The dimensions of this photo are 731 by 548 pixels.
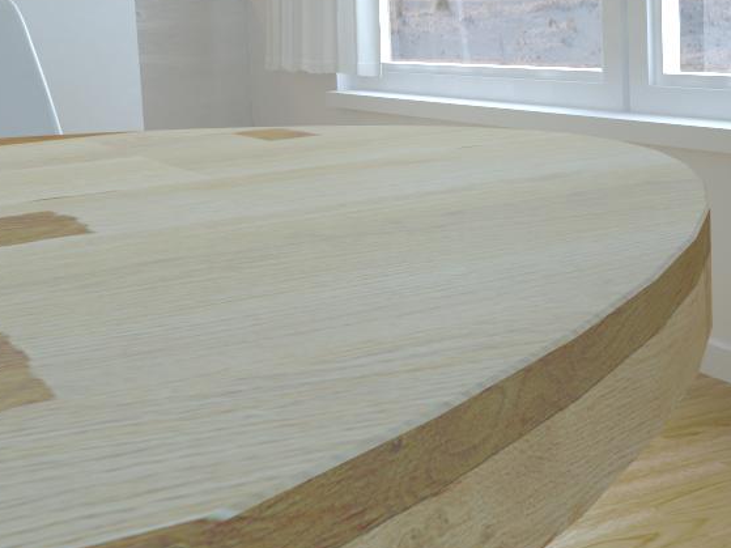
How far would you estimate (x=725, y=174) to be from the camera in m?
2.45

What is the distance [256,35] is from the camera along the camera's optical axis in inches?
174

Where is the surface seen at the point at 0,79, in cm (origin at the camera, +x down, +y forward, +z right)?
(-27, 156, -51)

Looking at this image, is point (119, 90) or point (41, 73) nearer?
point (41, 73)

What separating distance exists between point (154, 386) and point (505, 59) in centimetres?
294

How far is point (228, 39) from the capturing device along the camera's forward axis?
4.48 meters

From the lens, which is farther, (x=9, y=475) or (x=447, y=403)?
(x=447, y=403)

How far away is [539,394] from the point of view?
0.39 meters

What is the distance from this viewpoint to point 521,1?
3.10 meters

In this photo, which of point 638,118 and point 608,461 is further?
point 638,118

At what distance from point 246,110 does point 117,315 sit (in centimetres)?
419

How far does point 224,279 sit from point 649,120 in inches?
86.4

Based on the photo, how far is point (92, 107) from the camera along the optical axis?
2.47 m

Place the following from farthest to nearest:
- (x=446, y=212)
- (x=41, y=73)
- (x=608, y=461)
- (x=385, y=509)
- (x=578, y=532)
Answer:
(x=578, y=532) > (x=41, y=73) > (x=446, y=212) > (x=608, y=461) > (x=385, y=509)

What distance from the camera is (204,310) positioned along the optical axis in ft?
1.49

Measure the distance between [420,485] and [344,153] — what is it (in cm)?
58

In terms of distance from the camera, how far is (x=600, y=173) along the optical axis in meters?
0.74

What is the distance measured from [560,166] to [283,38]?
3.26 meters

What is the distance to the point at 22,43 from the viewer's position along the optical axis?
156 cm

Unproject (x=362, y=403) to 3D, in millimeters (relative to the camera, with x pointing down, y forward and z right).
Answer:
(37, 345, -1)

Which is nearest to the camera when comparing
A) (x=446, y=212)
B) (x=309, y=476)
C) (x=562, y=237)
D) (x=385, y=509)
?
(x=309, y=476)

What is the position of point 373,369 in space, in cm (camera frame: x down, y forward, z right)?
(3, 37, 0)

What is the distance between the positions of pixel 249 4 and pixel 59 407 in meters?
4.26
